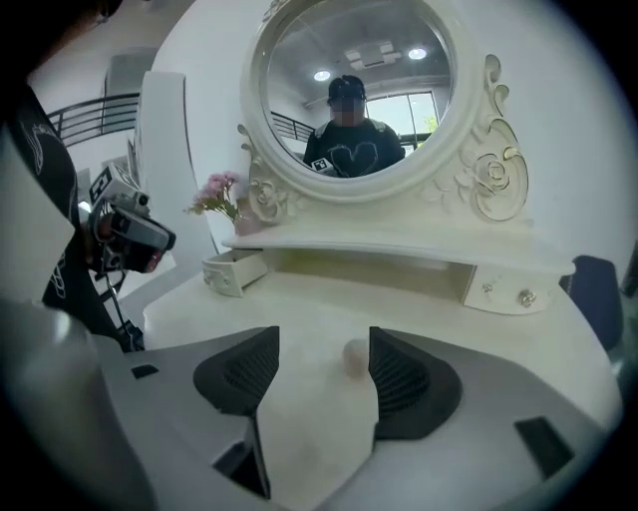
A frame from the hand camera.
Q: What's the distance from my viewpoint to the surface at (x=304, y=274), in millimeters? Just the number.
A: 338
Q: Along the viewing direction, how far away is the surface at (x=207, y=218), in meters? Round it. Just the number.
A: 0.73
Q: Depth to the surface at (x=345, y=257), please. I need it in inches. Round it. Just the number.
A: 14
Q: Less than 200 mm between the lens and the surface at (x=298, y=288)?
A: No.
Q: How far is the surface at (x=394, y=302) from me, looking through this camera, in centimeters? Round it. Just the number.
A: 22
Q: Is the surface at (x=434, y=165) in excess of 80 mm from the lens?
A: Yes.
